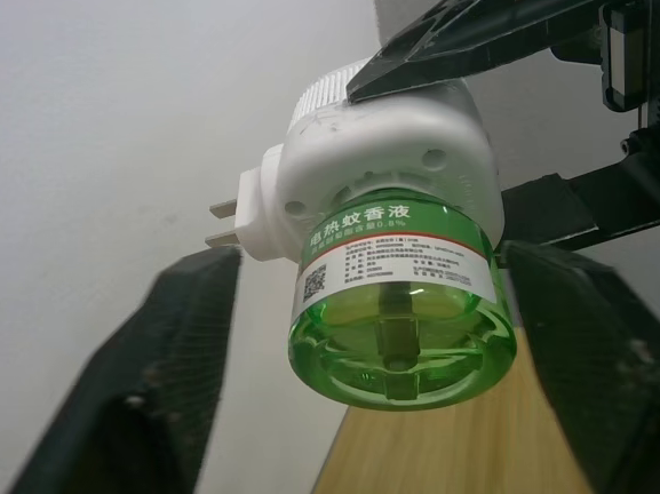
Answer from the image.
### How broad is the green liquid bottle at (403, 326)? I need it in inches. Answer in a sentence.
Edge to edge, the green liquid bottle at (403, 326) spans 1.5 inches.

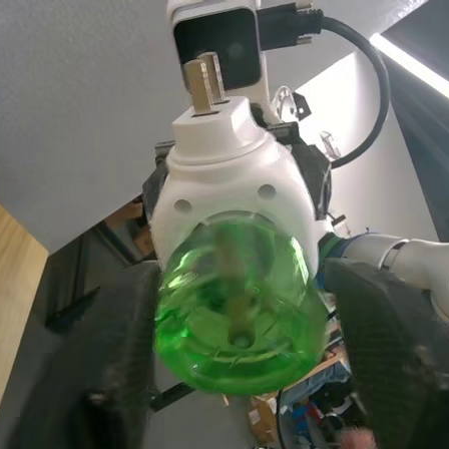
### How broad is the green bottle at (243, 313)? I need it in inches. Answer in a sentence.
Edge to edge, the green bottle at (243, 313) spans 1.6 inches.

